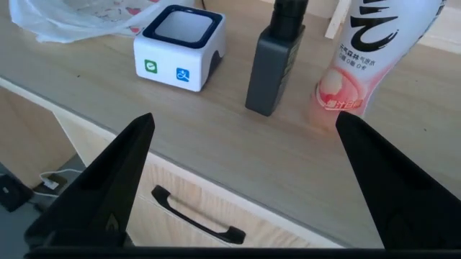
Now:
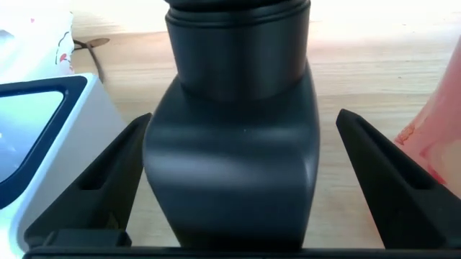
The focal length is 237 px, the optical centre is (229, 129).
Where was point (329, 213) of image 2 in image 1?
[301, 109]
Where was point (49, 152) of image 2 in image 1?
[210, 38]
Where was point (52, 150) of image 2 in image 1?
[211, 38]
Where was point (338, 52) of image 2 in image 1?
hidden
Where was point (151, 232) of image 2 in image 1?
[226, 89]
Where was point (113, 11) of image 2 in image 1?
out of view
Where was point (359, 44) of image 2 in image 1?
hidden
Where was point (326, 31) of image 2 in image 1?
hidden
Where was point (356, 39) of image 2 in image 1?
hidden
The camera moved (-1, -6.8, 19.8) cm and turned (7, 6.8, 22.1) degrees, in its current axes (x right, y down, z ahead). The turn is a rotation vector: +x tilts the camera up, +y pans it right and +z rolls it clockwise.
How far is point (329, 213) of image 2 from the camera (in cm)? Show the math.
In image 1: (301, 109)
Lens distortion: small
Without the rotation = (301, 109) rotated by (-7, -6.8, -22.1) degrees = (265, 118)
Parallax in y = 118 − 213 = -95 px
Pixels from centre = 118 − 129 = -11 px
Depth = (focal length × move down − pixels from centre × move ahead) ÷ parallax = (237 × (-6.8) − (-11) × 19.8) ÷ (-95) = (-1611.6 − (-217.8)) ÷ (-95) = -1393.8 ÷ (-95) = 14.7 cm
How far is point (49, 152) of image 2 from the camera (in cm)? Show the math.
In image 1: (210, 38)
Lens distortion: small
Without the rotation = (210, 38) rotated by (-7, -6.8, -22.1) degrees = (156, 86)
Parallax in x = 156 − 49 = 107 px
Pixels from centre = 156 − 229 = -73 px
Depth = (focal length × move right − pixels from centre × move ahead) ÷ parallax = (237 × (-1) − (-73) × 19.8) ÷ 107 = (-237 − (-1445.4)) ÷ 107 = 1208.4 ÷ 107 = 11.3 cm
